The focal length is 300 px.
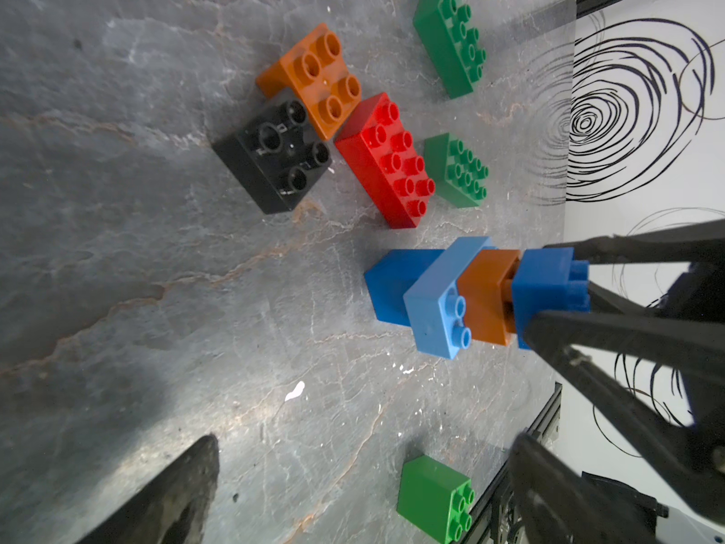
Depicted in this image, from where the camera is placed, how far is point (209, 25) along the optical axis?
11.1cm

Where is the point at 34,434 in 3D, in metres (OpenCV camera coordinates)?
(-0.090, 0.042, 0.083)

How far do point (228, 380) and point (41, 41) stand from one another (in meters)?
0.11

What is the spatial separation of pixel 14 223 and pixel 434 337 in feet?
0.48

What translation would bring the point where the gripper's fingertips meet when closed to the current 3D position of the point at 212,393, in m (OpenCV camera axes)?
(-0.058, -0.007, 0.023)

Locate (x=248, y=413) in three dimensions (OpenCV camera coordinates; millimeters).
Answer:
(-49, 57, 129)

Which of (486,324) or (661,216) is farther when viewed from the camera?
(661,216)

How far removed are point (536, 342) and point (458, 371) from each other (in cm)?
17.4

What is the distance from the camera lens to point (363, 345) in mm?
182

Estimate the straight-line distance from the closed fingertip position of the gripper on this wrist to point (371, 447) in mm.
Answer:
111

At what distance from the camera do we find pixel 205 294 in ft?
0.38

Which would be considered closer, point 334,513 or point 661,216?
point 334,513

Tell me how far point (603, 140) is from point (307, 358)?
2.436 ft

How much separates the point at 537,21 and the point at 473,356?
0.42m

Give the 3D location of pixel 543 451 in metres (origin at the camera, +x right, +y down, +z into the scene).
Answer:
(0.049, 0.045, 0.081)

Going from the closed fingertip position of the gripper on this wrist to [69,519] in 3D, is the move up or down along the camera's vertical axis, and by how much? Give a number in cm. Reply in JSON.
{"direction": "down", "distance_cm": 1.7}

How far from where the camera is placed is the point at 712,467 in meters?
0.10

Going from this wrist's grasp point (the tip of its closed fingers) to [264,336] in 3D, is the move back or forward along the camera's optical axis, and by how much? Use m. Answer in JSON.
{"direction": "forward", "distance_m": 0.038}

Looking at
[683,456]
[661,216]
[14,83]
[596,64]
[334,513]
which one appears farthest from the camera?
[596,64]

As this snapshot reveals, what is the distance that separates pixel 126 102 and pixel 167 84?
1.5 centimetres

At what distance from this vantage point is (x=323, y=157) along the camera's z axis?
4.94 inches

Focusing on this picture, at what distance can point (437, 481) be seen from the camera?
7.98 inches

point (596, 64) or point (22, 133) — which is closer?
point (22, 133)

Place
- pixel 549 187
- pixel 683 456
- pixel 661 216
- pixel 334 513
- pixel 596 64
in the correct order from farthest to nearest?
pixel 596 64
pixel 661 216
pixel 549 187
pixel 334 513
pixel 683 456

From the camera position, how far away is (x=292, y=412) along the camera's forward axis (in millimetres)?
146

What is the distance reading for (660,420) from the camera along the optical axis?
108 mm

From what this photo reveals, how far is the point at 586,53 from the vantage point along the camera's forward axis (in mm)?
624
